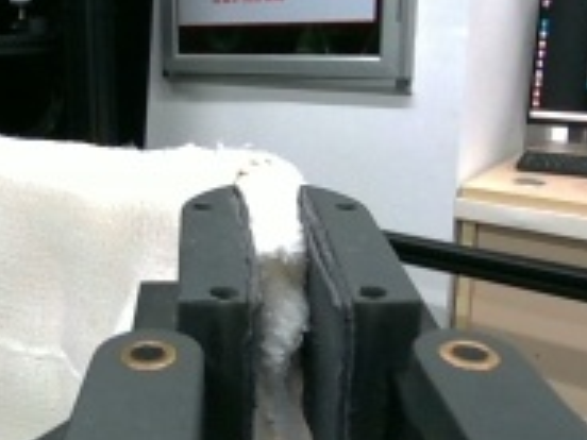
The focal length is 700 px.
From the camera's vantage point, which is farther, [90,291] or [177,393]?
[90,291]

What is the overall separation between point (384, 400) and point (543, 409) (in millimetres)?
20

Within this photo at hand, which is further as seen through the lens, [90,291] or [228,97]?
[228,97]

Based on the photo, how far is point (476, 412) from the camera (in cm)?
6.3

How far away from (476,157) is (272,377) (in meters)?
1.412

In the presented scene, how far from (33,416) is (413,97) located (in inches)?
50.35

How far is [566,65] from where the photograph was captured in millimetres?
1624

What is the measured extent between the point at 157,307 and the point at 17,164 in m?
0.091

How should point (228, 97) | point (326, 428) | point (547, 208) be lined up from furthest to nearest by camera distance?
point (228, 97) > point (547, 208) > point (326, 428)

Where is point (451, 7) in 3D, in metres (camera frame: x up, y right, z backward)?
(0.390, 0.285, -1.302)

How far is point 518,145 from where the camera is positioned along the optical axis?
1.675 metres

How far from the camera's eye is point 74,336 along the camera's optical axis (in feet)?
0.512

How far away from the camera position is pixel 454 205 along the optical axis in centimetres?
137.9

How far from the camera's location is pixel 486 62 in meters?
1.406

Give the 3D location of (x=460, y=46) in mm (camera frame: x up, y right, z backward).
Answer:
(321, 303, -1310)

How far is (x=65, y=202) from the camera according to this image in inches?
5.97

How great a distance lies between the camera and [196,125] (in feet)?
5.470

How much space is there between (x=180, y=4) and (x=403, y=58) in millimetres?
573

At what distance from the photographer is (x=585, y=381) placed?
137.6cm

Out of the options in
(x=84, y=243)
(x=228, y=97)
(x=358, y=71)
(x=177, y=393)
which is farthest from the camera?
(x=228, y=97)

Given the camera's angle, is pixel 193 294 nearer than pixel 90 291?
Yes

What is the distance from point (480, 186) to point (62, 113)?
892 mm

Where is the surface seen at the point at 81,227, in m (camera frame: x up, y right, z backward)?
(-0.002, -0.047, -0.149)
